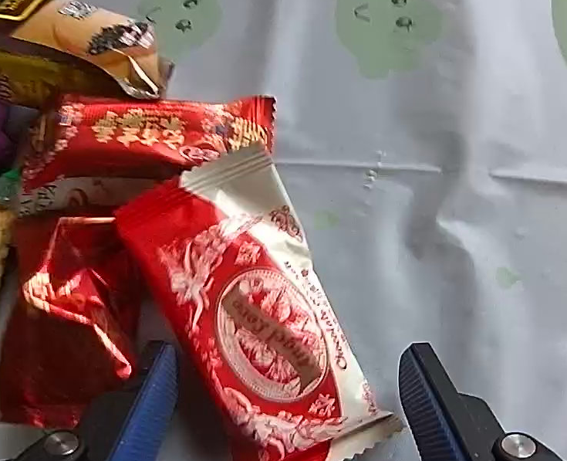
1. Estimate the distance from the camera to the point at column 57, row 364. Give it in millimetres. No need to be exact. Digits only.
115
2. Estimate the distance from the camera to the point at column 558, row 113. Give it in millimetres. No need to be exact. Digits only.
153
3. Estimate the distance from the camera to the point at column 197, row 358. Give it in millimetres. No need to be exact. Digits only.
115
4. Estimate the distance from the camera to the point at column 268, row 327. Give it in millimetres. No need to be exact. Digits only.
117
